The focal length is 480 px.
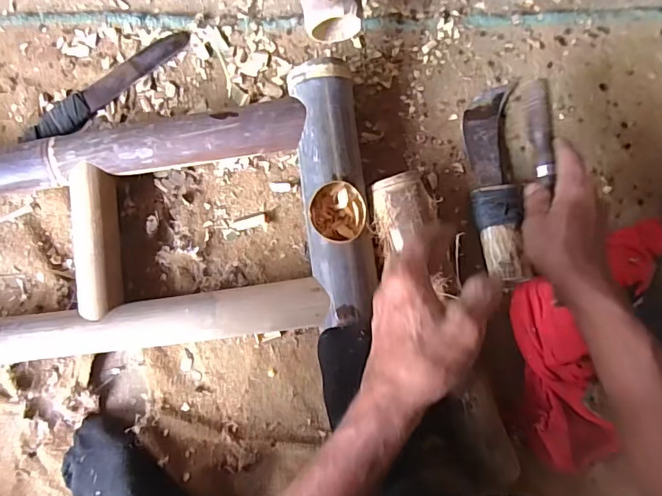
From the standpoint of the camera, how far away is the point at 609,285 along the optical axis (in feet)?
1.510

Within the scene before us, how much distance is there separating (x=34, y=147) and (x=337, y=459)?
491mm

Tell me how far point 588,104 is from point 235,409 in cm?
56.6

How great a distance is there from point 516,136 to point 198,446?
0.542 meters

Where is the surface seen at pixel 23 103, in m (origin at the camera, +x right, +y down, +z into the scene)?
(-0.415, -0.195, 0.588)

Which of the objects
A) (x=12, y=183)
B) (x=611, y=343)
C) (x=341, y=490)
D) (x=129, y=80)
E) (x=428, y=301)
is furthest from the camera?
(x=129, y=80)

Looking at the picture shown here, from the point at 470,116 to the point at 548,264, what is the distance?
22.3cm

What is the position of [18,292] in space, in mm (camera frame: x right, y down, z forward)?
(-415, 60, 577)

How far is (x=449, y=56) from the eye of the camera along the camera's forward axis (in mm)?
621

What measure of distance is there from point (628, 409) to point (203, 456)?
0.441m

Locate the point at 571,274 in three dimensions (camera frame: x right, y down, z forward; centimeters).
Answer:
(21.1, 2.4, 46.3)

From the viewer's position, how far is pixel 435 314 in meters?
0.343

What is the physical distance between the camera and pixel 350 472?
0.308 meters

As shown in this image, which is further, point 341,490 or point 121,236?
point 121,236

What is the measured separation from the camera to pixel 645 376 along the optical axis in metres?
0.407

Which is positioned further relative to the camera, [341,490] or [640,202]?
[640,202]

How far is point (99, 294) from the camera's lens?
536mm

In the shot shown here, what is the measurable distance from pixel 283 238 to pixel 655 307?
1.356ft

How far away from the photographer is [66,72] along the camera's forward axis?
593mm

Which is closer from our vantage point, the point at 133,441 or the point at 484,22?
the point at 133,441

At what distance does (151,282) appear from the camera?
58.4 cm

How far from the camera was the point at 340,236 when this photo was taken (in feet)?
1.895

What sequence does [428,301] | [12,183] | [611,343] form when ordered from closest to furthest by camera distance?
[428,301]
[611,343]
[12,183]
